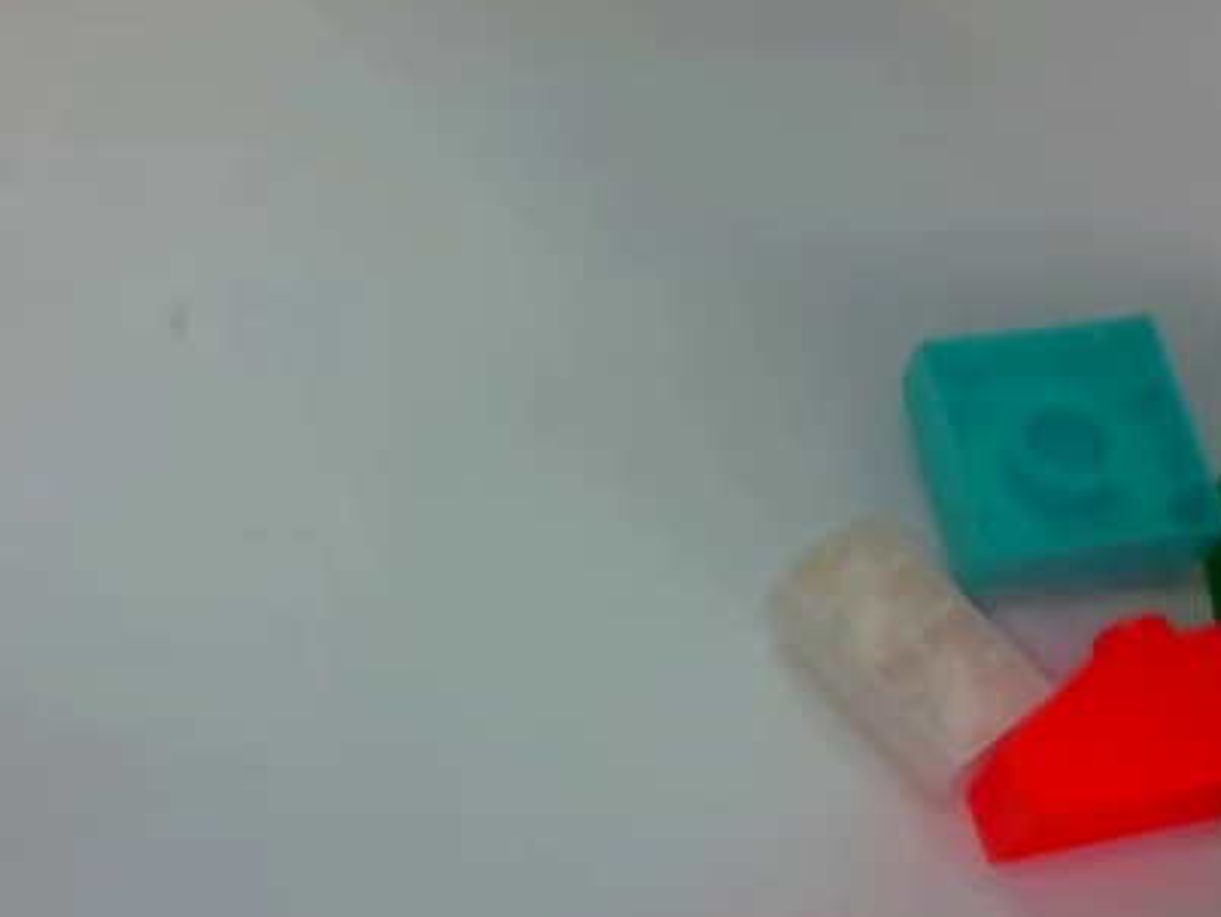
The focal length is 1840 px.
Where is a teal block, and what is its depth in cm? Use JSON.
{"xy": [1049, 453], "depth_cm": 23.1}
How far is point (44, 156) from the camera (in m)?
0.253
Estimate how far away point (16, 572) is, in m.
0.226
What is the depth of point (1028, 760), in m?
0.209
